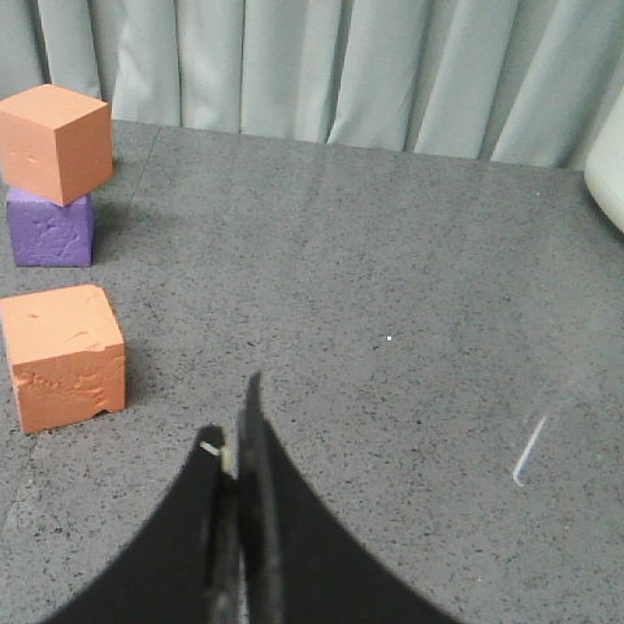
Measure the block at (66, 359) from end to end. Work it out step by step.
True size ≈ 8.2 cm
Endpoints: (53, 291), (79, 421)
Size in the image = √((79 - 53)² + (421 - 291)²) = 133 px
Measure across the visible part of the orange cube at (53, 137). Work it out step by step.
True size ≈ 9.6 cm
Endpoints: (45, 84), (64, 205)
Size in the image = √((64 - 45)² + (205 - 84)²) = 122 px
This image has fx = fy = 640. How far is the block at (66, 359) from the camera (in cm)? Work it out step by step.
Distance = focal length · true size / size in the image = 640 · 8.2 / 133 = 39.5 cm
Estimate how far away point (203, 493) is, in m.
0.088
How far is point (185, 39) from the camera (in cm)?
69.8
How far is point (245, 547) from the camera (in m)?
0.099
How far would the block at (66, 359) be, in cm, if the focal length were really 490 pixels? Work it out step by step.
Distance = focal length · true size / size in the image = 490 · 8.2 / 133 = 30.2 cm
